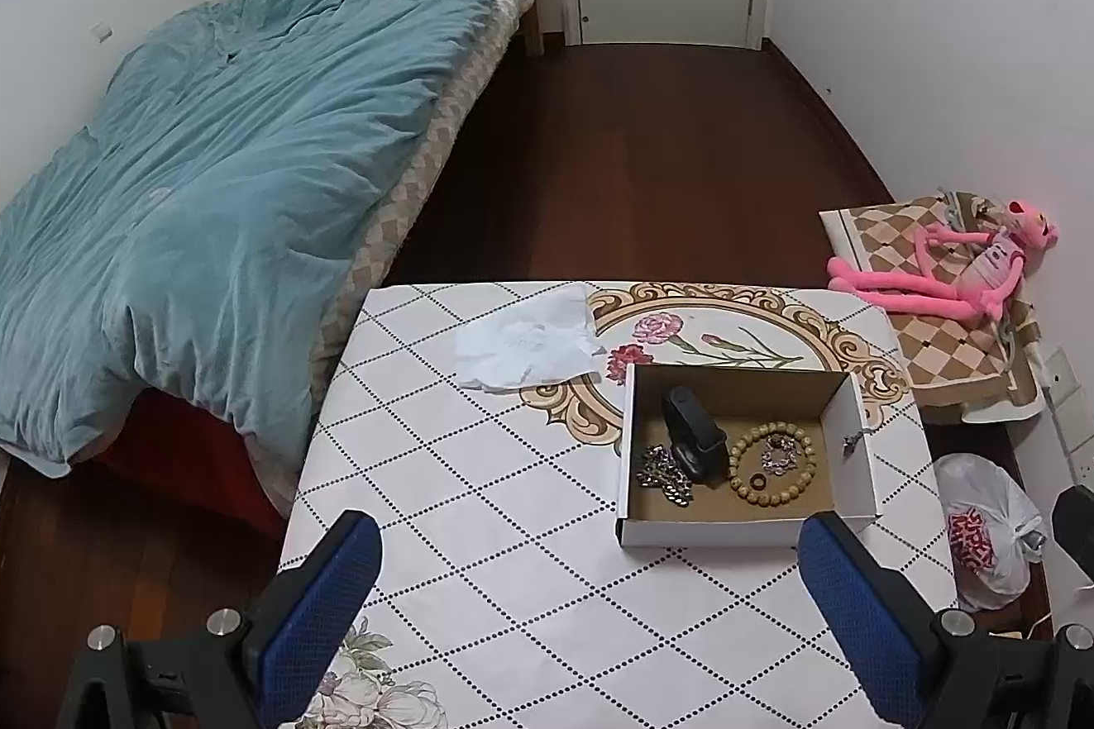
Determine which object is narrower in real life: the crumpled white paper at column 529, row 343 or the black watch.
the black watch
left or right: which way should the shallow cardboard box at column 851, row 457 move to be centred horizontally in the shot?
left
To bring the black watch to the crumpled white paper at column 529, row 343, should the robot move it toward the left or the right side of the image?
left
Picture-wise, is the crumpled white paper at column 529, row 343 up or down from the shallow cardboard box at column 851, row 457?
up
